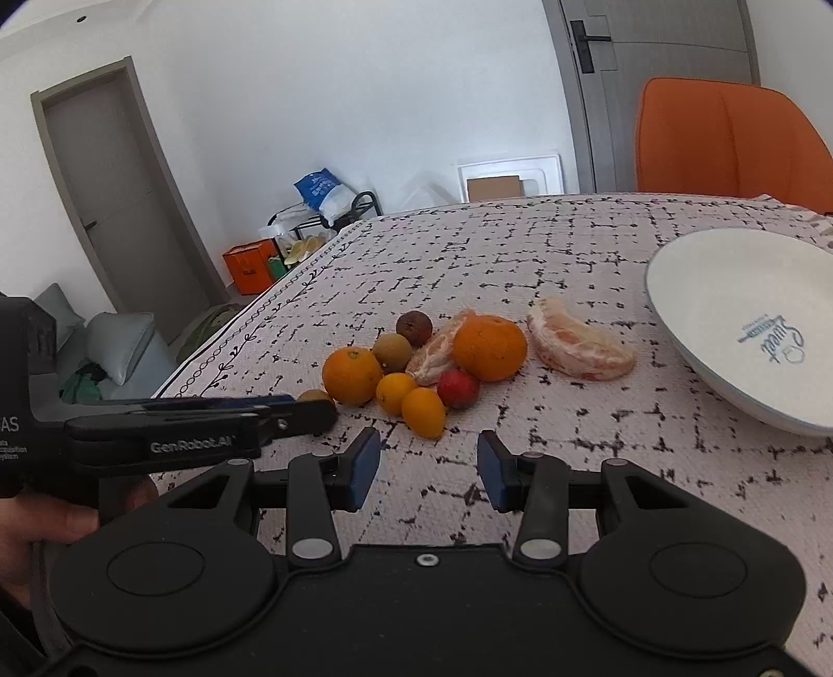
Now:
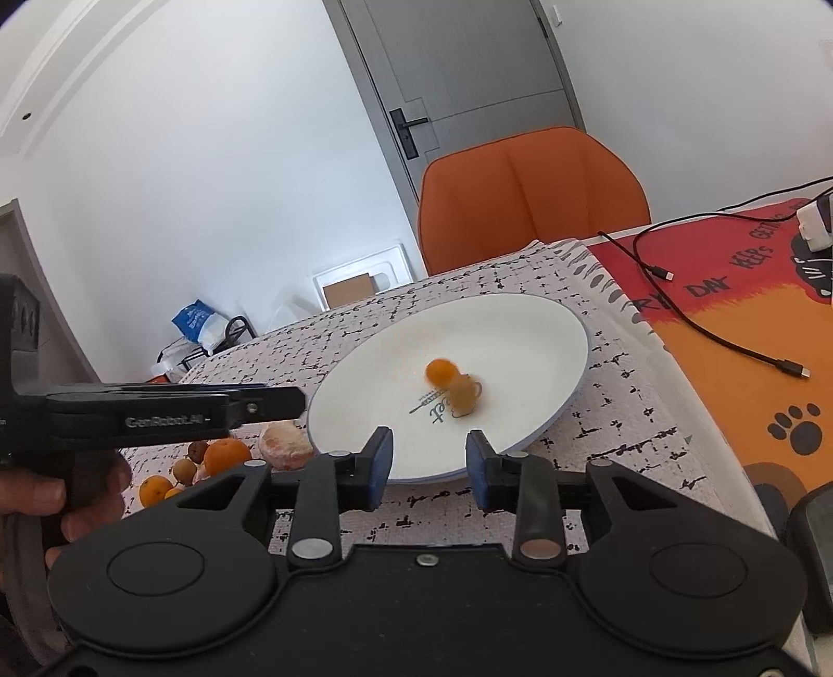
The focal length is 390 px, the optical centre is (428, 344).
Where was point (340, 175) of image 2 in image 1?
[507, 71]
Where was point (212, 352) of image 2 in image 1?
[333, 223]
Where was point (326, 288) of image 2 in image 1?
[470, 180]
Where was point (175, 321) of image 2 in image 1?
[297, 185]
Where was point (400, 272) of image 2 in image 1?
[552, 182]
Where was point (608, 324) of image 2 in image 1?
out of view
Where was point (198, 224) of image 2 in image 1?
[339, 92]
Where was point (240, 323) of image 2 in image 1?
[367, 199]
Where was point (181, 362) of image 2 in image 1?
[293, 229]
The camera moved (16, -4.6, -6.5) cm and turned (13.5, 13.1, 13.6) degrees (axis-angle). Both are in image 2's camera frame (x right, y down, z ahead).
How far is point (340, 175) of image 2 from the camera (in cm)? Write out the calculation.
Match in image 1: (507, 71)
Lens distortion: too large to triangulate
Depth by eye ~ 161.0 cm
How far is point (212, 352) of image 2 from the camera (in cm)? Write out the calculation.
Match in image 1: (333, 223)
Lens distortion: too large to triangulate
Depth by eye ~ 181.9 cm
